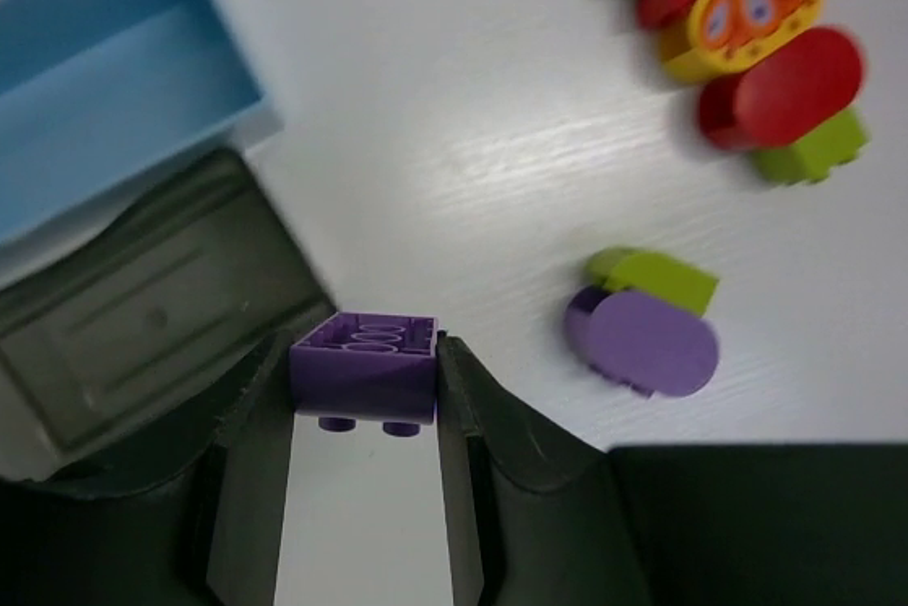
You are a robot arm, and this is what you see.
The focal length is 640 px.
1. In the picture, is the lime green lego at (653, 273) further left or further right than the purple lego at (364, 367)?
Right.
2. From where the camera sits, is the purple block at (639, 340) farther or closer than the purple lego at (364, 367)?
Farther.
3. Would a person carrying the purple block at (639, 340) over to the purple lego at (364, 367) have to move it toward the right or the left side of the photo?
Left.
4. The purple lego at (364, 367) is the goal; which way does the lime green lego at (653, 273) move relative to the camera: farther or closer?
Closer.
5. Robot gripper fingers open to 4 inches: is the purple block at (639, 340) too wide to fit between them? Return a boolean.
False
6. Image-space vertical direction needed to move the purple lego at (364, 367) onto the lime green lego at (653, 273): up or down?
Up.
